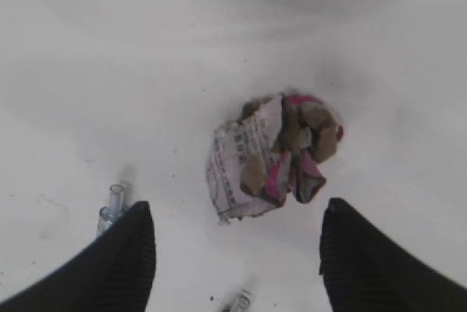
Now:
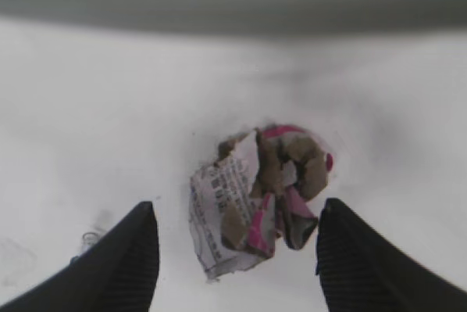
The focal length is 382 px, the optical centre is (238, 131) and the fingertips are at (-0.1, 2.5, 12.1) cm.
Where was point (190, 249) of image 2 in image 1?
[205, 194]
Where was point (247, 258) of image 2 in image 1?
[259, 204]
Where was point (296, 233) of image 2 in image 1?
[305, 188]
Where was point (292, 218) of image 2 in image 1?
[303, 176]
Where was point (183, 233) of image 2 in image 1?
[200, 181]
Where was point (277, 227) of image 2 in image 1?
[289, 182]
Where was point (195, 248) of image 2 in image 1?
[211, 193]
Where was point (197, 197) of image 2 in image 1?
[219, 149]
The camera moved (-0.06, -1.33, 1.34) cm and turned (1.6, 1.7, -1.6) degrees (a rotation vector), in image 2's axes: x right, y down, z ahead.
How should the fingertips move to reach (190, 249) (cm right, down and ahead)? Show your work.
Same point in image 1: (205, 194)
Lens distortion: small
With the camera's turn undone = (205, 194) rotated by (-1.6, -1.7, 1.6) degrees = (191, 204)
Disparity in y = 204 - 249 = -45 px
Pixels from centre = 204 - 131 = 73 px
Depth = (focal length * move down - pixels from centre * move ahead) / disparity = (382 * (-1.33) - 73 * 1.34) / (-45) = (-508.06 - 97.82) / (-45) = -605.88 / (-45) = 13.5 cm
Right of the camera = (x - centre x) * depth / focal length = (190 - 238) * 13.5 / 382 = -1.7 cm
Down from the camera = (y - centre y) * depth / focal length = (249 - 131) * 13.5 / 382 = 4.2 cm
Offset = (right, down, depth) - fingertips = (-1.7, 4.2, 13.5) - (-0.1, 2.5, 12.1) = (-1.6, 1.7, 1.4) cm
Between the fingers? no
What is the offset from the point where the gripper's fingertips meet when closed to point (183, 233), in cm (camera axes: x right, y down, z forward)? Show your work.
Same point in image 1: (200, 181)
Lens distortion: small
With the camera's turn undone = (200, 181) rotated by (-1.6, -1.7, 1.6) degrees = (187, 191)
Disparity in y = 191 - 233 = -42 px
Pixels from centre = 191 - 131 = 60 px
Depth = (focal length * move down - pixels from centre * move ahead) / disparity = (382 * (-1.33) - 60 * 1.34) / (-42) = (-508.06 - 80.4) / (-42) = -588.46 / (-42) = 14.0 cm
Right of the camera = (x - centre x) * depth / focal length = (183 - 238) * 14.0 / 382 = -2.0 cm
Down from the camera = (y - centre y) * depth / focal length = (233 - 131) * 14.0 / 382 = 3.7 cm
Offset = (right, down, depth) - fingertips = (-2.0, 3.7, 14.0) - (-0.1, 2.5, 12.1) = (-1.9, 1.2, 1.9) cm
Between the fingers? no
